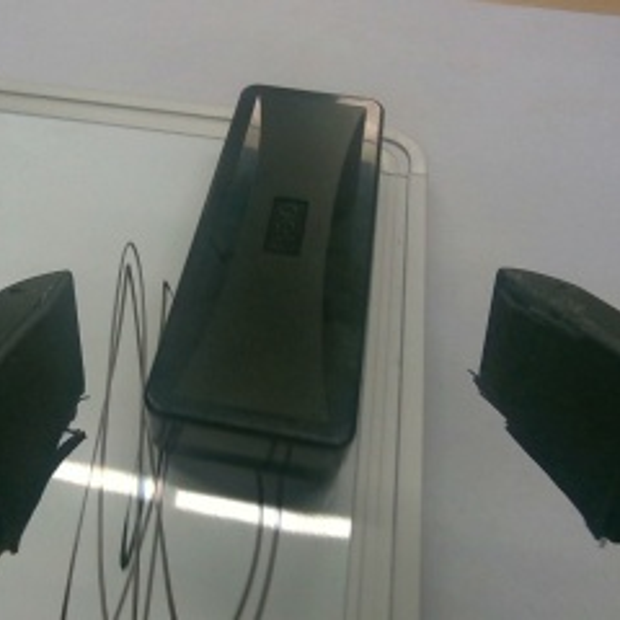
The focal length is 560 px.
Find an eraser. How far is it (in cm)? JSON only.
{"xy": [277, 259], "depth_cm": 15.4}
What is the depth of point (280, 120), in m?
0.186
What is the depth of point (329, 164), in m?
0.175
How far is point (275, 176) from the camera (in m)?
0.172
